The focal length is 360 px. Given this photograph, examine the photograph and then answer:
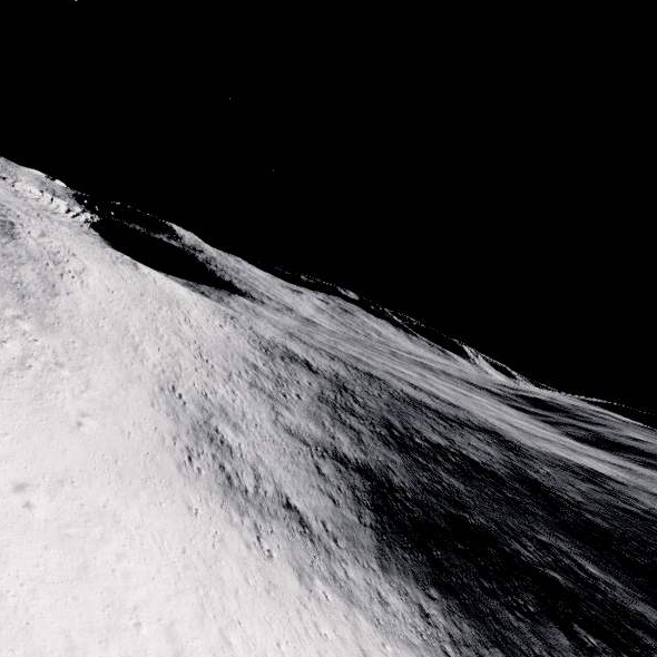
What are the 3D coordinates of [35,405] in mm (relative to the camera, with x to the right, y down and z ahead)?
(-16682, 4411, 19898)

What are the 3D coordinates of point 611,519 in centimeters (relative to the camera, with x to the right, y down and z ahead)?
(3985, 2691, 5226)

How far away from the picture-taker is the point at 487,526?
138 ft

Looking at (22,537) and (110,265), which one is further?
(110,265)

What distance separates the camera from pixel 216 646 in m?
14.5

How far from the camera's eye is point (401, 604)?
2788 centimetres

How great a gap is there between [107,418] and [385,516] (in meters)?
28.2

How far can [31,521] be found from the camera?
43.4 feet

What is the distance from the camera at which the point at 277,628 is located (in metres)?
18.5

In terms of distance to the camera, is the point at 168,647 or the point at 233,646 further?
the point at 233,646

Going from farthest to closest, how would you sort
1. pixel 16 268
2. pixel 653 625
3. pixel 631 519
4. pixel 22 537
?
pixel 631 519 → pixel 653 625 → pixel 16 268 → pixel 22 537

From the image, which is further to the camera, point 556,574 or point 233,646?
point 556,574

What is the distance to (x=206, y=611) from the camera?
16.1 metres

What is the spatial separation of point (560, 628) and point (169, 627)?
3318 centimetres

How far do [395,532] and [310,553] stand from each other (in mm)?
11893

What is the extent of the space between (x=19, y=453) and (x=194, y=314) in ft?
140

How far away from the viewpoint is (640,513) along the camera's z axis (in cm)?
5689

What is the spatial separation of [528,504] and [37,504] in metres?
55.1

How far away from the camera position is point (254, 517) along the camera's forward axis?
27345mm

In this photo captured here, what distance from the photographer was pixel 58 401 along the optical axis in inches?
855

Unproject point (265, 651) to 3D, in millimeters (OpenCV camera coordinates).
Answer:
(-2839, 14471, 16313)

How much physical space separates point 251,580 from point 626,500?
68.0 meters

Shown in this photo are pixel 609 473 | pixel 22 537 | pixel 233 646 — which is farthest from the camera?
pixel 609 473
